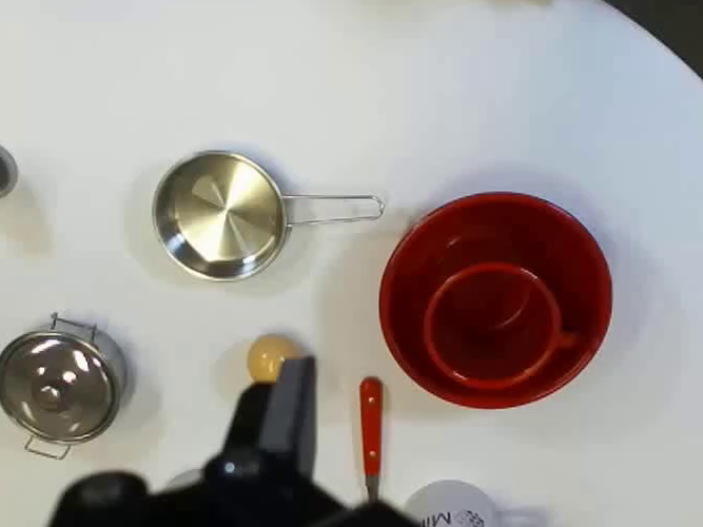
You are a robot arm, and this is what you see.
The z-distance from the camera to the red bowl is 54.3 centimeters.
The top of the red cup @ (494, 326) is 7.6 centimeters above the tabletop.
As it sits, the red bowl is 5.5 centimeters tall.
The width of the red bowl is 16.0 centimeters.
